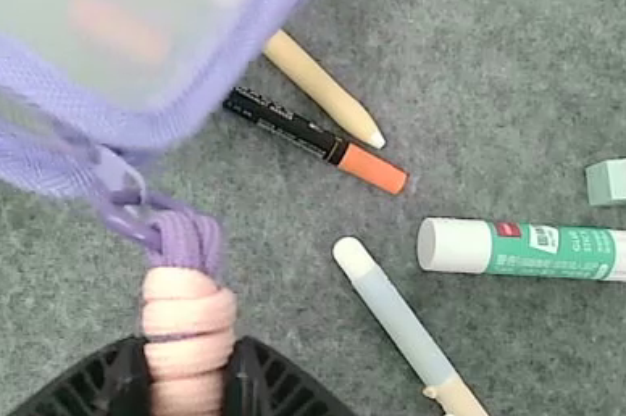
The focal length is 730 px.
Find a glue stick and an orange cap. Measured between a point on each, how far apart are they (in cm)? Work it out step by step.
Glue stick: pixel (450, 245), depth ≈ 25.8 cm
Orange cap: pixel (363, 165), depth ≈ 26.9 cm
Gap in the image plane ≈ 4.1 cm
Depth gap = 26.9 - 25.8 = 1.1 cm
Distance = sqrt(gap in the image plane^2 + depth gap^2) = sqrt(4.1^2 + 1.1^2) = 4.2 cm
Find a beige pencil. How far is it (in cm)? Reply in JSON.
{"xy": [284, 52], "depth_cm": 27.2}
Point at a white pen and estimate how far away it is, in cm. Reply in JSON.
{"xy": [465, 411], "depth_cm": 25.8}
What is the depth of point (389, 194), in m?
0.28
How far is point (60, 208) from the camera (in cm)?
26.8
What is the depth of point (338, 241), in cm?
27.4
